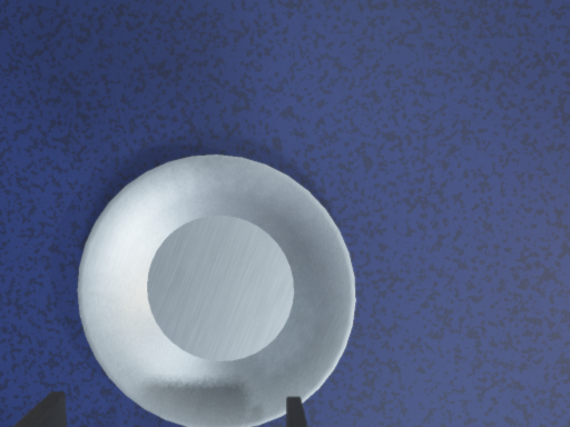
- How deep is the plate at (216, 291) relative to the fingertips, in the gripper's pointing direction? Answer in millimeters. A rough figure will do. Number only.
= 126
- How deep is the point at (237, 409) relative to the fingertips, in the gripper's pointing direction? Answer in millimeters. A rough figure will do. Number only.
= 107
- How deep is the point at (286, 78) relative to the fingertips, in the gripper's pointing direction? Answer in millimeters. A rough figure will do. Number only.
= 142
